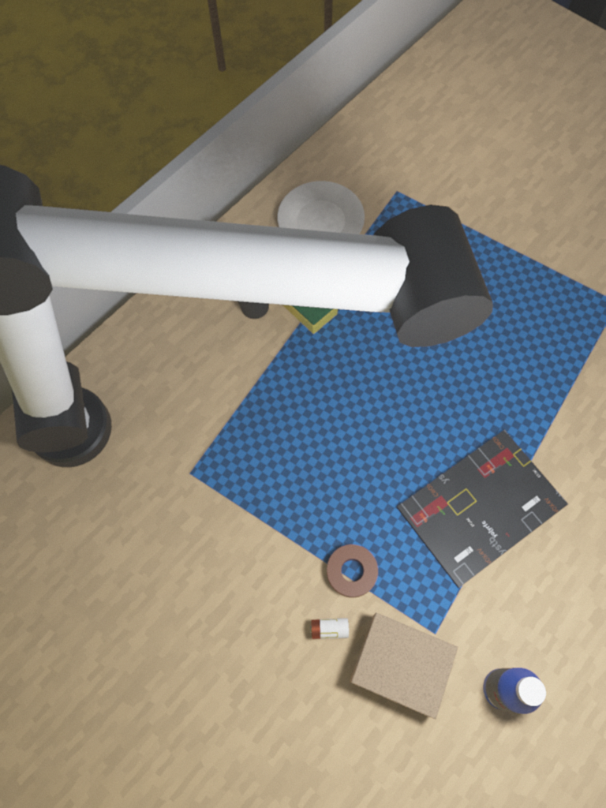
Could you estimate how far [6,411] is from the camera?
3.499 ft

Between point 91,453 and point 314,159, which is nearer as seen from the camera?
point 91,453

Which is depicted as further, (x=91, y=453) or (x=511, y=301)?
(x=511, y=301)

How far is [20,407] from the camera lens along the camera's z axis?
917 millimetres

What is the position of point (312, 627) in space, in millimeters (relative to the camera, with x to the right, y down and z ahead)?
(12, 300, 916)

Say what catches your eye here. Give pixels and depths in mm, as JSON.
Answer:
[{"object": "bottle", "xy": [514, 690], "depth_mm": 803}]

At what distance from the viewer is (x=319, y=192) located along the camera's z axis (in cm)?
119.9

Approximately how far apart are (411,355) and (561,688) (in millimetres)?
519

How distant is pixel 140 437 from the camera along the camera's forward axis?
1.047 meters

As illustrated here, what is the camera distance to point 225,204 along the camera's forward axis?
48.05 inches

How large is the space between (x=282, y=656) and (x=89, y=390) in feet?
1.584

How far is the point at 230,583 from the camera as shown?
96.5 cm

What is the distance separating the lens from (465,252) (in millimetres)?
627

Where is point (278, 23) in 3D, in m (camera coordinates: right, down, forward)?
(-0.088, -1.399, 2.507)

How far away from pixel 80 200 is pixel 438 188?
1.430 m

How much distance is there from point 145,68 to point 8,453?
1.892 meters

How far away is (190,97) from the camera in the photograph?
238.1 centimetres

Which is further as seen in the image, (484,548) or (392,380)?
(392,380)
